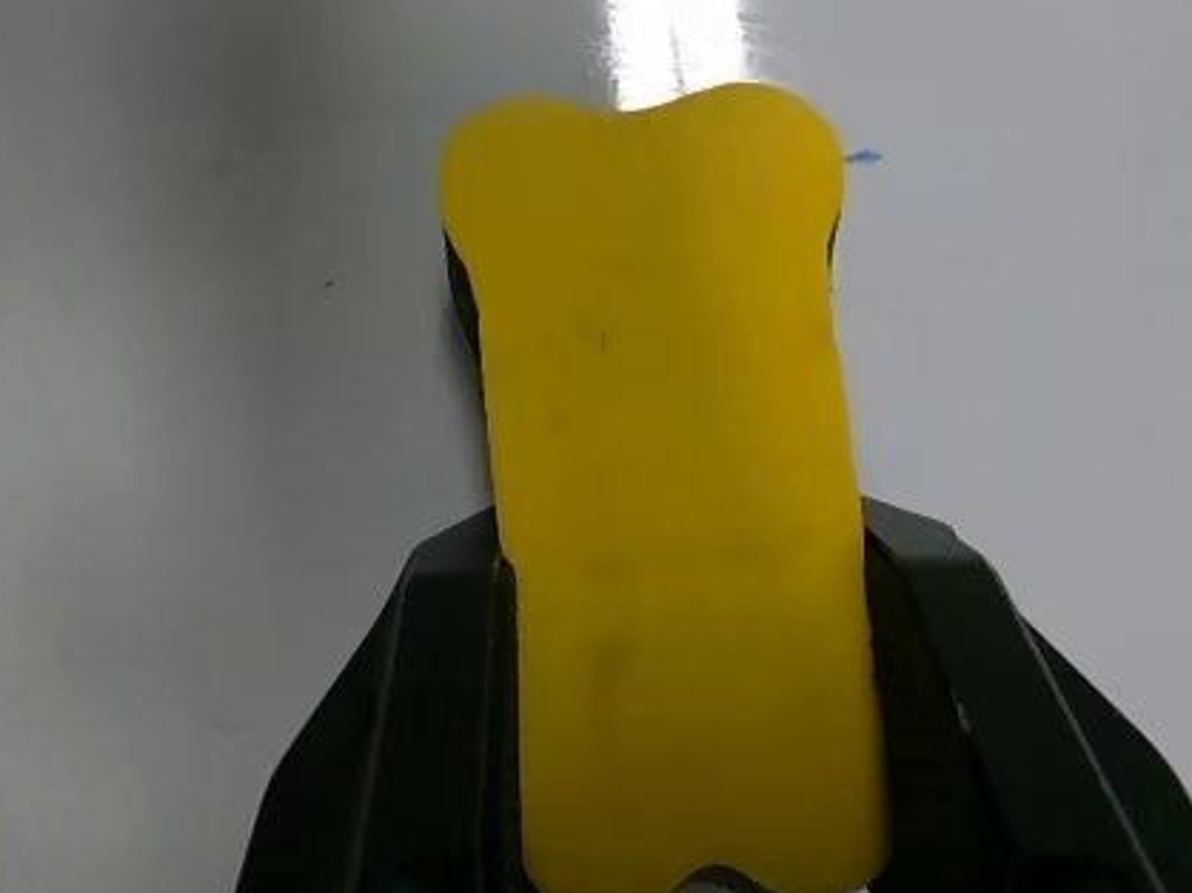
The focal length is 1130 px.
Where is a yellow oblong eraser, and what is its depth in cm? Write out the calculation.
Position in the image: (643, 252)
Endpoints: (638, 111), (687, 877)
Apparent size = sqrt((687 - 638)^2 + (877 - 111)^2) = 768 px
True size ≈ 6.1 cm
Depth = focal length * true size / apparent size = 1130 * 6.1 / 768 = 9.0 cm
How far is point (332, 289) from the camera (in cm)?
11.8
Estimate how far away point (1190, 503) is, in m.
0.119
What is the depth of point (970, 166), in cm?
12.2
